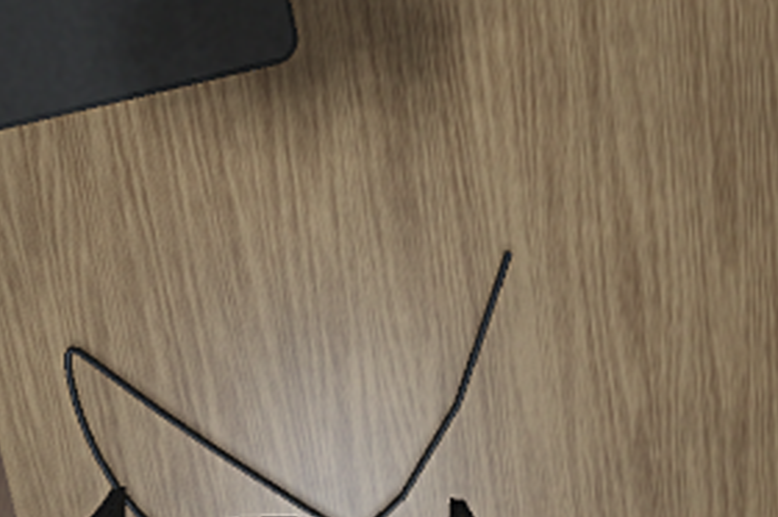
camera view, up or down, to get the fingers pointed at the phone
Answer: Up
In the left-right direction, how far is the phone from the fingers? Round it.
Answer: Left by 7cm
how far do the fingers have to go forward to get to the phone
Round it.
Answer: 11cm
